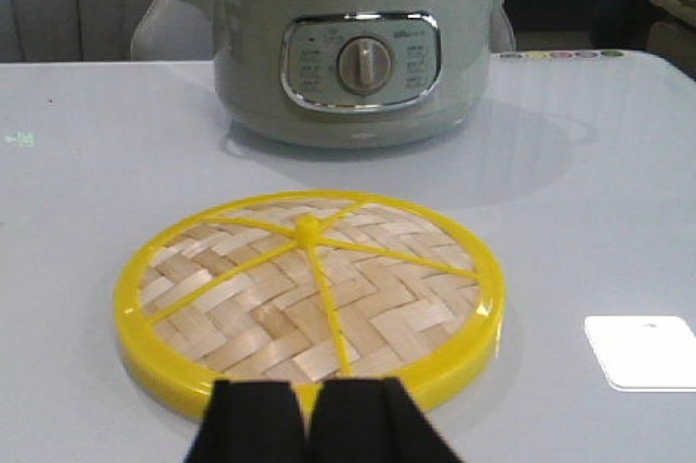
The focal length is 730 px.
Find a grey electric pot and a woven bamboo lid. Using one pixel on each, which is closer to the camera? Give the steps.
Grey electric pot: at (352, 20), depth ~ 53.5 cm
Woven bamboo lid: at (306, 290), depth ~ 38.2 cm
Compare the depths: 38.2 < 53.5
Closer to the camera: woven bamboo lid
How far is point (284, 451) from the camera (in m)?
0.095
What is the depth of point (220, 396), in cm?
10.8
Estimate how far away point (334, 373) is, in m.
0.343
